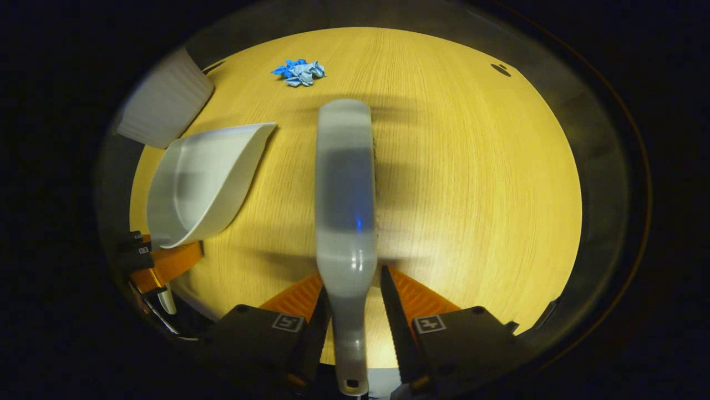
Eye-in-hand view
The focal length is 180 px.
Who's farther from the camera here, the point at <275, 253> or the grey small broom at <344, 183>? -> The point at <275, 253>
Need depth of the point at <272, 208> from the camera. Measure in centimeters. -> 16.3 centimeters
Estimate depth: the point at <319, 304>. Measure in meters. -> 0.091 meters
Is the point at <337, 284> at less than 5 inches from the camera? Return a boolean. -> True
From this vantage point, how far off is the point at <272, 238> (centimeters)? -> 15.8 centimeters
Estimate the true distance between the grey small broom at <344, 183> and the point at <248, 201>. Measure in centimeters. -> 12.3 centimeters
